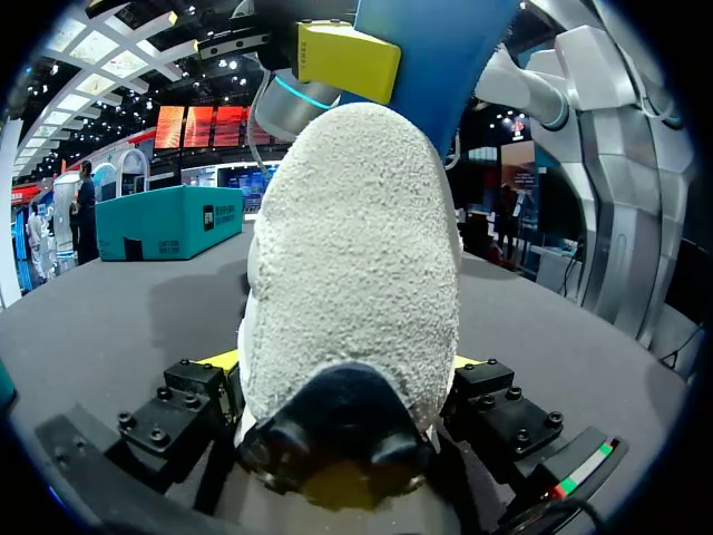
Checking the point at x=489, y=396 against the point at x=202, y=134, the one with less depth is the point at x=489, y=396.
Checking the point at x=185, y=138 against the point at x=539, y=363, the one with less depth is the point at x=539, y=363.
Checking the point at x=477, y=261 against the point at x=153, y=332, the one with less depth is the point at x=153, y=332.
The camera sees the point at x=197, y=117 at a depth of 376 cm.
